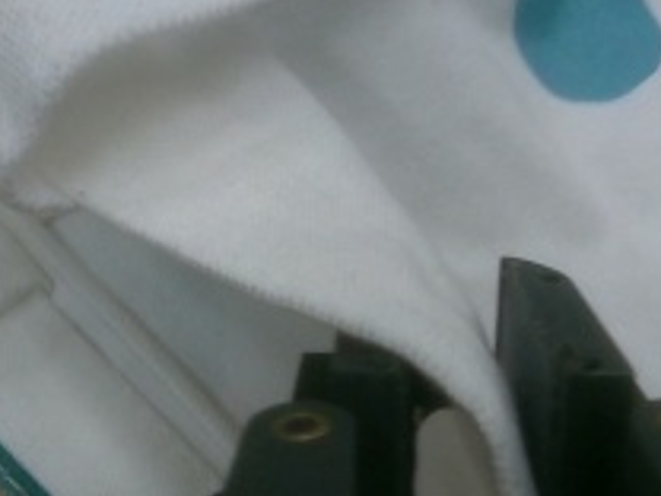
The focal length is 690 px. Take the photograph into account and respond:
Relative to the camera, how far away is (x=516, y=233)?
170 mm

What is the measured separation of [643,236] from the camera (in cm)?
17.4

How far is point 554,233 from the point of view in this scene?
0.562 feet

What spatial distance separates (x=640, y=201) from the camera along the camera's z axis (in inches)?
7.01

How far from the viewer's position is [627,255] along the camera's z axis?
171 mm

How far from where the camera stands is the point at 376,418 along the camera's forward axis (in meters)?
0.074

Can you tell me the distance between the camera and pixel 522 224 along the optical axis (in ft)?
0.562

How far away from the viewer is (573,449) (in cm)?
6.9
